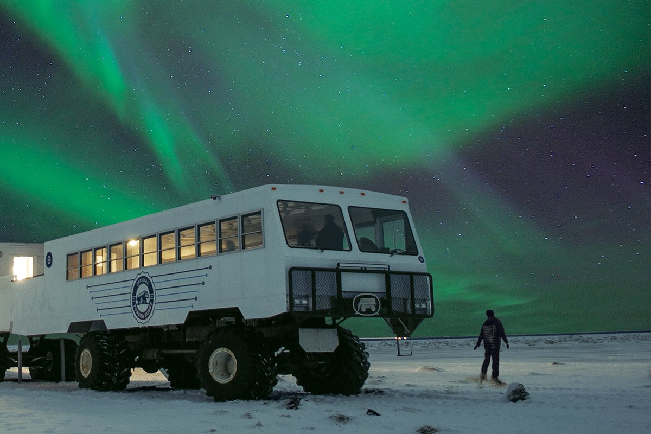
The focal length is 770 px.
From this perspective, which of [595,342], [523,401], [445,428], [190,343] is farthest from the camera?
[595,342]

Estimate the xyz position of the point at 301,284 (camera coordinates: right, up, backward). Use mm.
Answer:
(-422, -1181, -13477)

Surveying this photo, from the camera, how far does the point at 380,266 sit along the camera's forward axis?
1479cm

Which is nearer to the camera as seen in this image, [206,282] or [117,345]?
[206,282]

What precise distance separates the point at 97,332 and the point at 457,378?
10.0m

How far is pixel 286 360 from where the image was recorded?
14.6 meters

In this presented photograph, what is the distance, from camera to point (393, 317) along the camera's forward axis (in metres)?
14.4

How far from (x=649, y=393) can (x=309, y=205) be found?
766 centimetres

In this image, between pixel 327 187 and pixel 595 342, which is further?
pixel 595 342

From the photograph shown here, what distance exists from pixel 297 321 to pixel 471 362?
2091 cm

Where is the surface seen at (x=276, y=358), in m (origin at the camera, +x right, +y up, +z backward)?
(-0.91, -2.67, -14.48)

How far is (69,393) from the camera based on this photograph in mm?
17156

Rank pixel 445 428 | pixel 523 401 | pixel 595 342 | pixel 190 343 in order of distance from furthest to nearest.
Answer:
1. pixel 595 342
2. pixel 190 343
3. pixel 523 401
4. pixel 445 428

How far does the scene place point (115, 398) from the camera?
15672 mm

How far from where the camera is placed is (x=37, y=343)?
22.2 meters

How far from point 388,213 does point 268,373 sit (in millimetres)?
4115

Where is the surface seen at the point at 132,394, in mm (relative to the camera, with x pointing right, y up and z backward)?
(-4236, -3902, -16922)

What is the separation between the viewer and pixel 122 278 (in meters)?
17.6

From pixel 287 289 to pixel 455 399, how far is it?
3867mm

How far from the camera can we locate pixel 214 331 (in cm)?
1448

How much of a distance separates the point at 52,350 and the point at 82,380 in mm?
4301

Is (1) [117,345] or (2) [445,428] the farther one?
(1) [117,345]

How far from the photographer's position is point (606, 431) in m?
10.4
